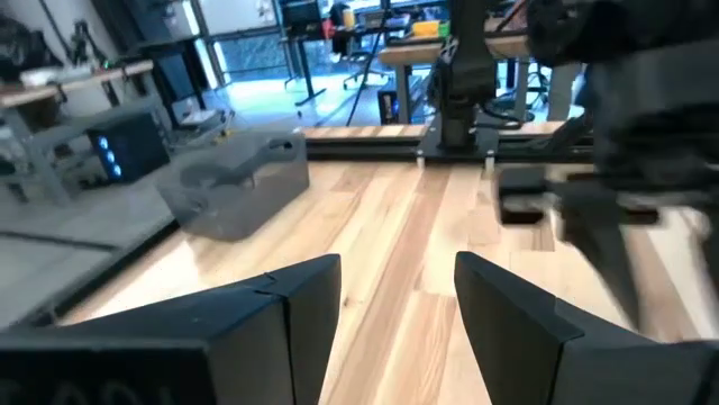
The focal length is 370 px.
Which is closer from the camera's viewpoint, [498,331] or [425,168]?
[498,331]

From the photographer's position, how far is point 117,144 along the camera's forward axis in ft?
9.869

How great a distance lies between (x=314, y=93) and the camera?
4.688 m

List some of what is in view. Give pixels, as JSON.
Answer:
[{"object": "dark tinted bin", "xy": [237, 186]}]

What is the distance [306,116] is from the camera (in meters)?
4.006

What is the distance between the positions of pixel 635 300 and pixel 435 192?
0.335 m

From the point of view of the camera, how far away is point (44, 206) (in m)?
2.966

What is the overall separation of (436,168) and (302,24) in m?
4.306

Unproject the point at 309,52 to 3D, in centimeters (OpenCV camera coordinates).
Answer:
(-69.2, -198.7, 468.2)

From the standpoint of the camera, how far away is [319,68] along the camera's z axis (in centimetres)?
475.0

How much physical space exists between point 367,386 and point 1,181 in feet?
13.473

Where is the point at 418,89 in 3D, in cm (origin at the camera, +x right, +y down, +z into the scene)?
(31.9, -67.4, 209.5)

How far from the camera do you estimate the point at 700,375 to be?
36 mm

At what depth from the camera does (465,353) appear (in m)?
0.287

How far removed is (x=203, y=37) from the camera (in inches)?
183.34

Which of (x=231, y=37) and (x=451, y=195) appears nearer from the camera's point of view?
(x=451, y=195)

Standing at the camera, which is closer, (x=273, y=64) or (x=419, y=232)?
(x=419, y=232)

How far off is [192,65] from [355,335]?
4.842m
